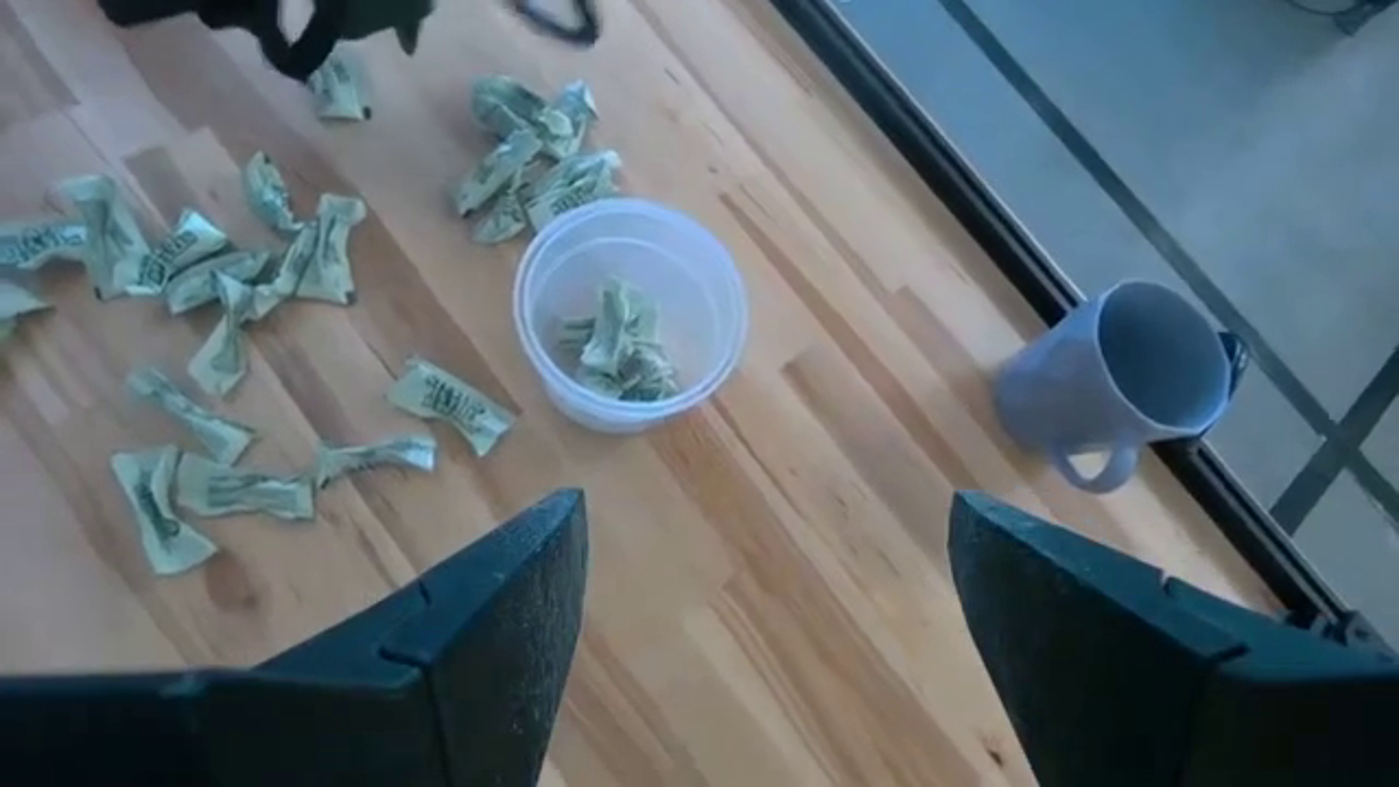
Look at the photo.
Would pulling the cup toward the pale green paper packet near (178, 547) mean dragging it to the left in the image? -> yes
Assuming grippers parked at each side edge of the image and the closer one picks things up, will the right gripper pick up the cup? -> yes
